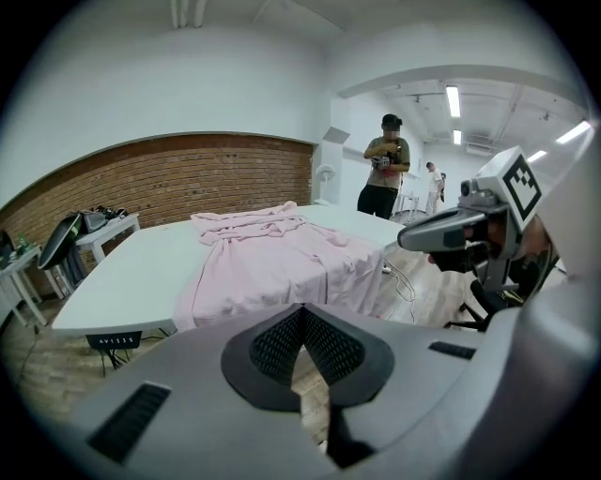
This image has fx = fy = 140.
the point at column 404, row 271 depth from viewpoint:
145 cm
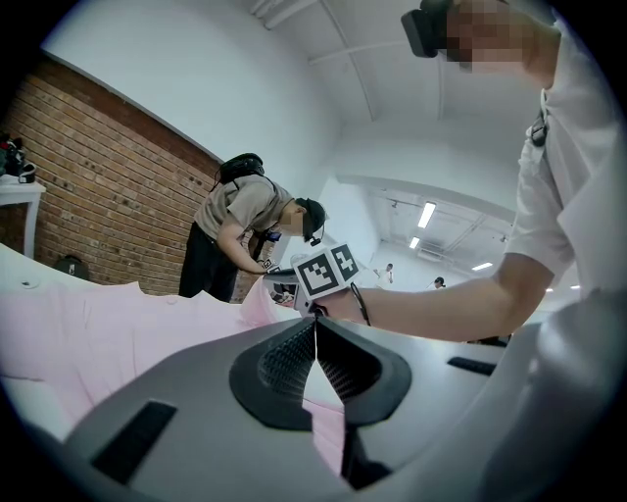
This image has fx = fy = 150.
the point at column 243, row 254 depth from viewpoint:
63 cm
